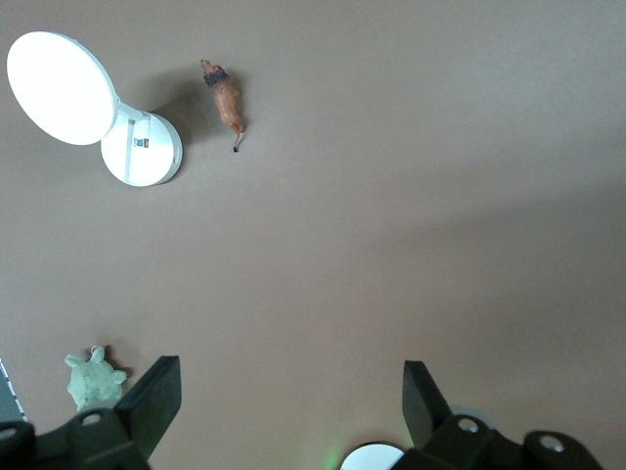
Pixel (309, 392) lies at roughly 0.706 metres from the camera.
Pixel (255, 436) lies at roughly 0.731 metres from the camera.
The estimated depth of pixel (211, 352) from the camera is 0.698 metres.
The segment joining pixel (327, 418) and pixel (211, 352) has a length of 0.252 metres.
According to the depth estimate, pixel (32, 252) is 0.671 metres from the camera.
